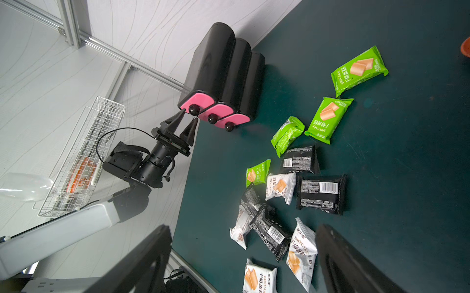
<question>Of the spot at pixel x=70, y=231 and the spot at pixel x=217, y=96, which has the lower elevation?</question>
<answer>It's the spot at pixel x=217, y=96.</answer>
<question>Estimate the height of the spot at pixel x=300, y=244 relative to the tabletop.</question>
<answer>It's 1.6 centimetres up.</answer>
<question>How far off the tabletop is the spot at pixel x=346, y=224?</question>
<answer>It's 0.0 centimetres up.</answer>
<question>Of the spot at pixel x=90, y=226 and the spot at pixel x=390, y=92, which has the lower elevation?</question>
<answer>The spot at pixel x=390, y=92 is lower.</answer>
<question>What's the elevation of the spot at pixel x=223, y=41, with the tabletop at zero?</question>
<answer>Its height is 15.2 centimetres.</answer>
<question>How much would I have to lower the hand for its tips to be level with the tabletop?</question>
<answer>I'd estimate 20.7 centimetres.</answer>
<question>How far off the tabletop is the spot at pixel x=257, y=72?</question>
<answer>Its height is 2.7 centimetres.</answer>
